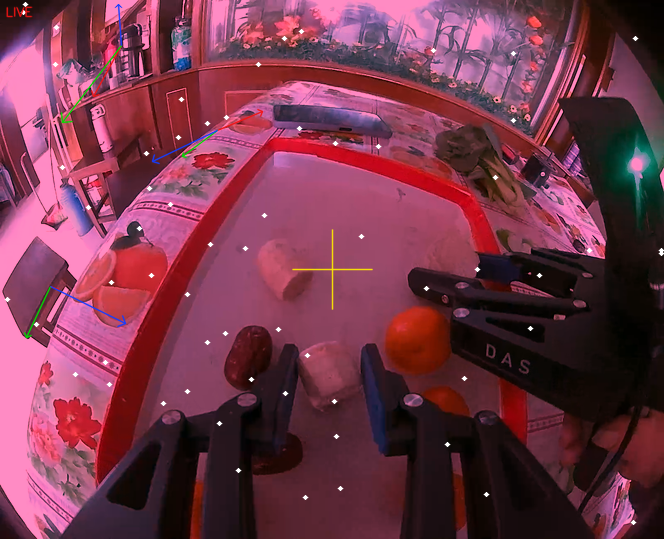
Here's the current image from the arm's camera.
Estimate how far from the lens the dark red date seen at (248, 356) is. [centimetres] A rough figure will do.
11
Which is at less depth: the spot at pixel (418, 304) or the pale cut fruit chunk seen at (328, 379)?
pale cut fruit chunk seen at (328, 379)
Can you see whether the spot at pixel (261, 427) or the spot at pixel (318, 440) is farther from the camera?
spot at pixel (318, 440)
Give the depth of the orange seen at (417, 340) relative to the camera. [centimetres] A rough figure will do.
11
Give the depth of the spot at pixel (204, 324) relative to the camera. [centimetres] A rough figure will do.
13
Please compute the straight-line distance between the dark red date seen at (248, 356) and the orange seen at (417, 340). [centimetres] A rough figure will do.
8
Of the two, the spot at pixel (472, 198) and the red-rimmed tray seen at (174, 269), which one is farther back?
spot at pixel (472, 198)
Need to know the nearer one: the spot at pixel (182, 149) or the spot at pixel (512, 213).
spot at pixel (512, 213)
